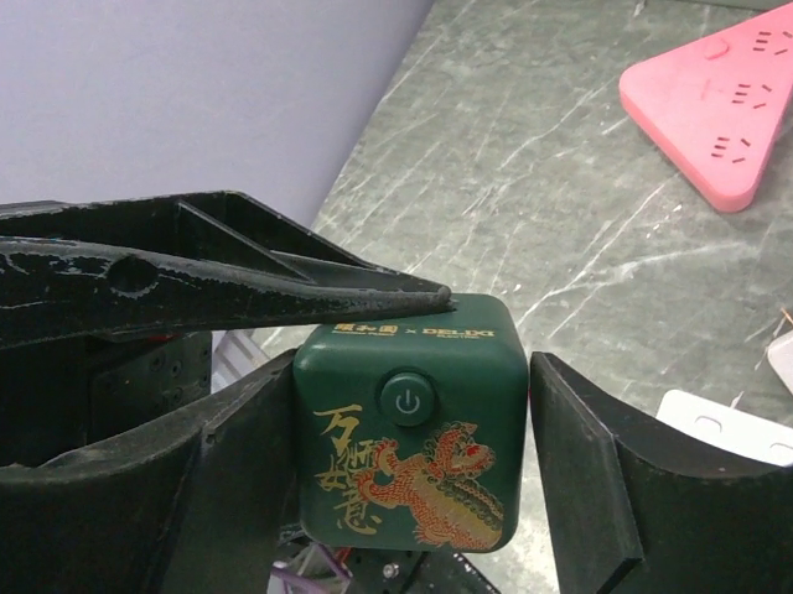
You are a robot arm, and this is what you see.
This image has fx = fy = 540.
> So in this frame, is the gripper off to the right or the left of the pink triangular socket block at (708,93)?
left
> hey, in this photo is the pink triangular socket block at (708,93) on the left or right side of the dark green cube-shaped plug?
right
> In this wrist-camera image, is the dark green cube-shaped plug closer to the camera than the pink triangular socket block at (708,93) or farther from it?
closer
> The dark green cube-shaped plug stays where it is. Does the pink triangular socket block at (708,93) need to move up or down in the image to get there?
down
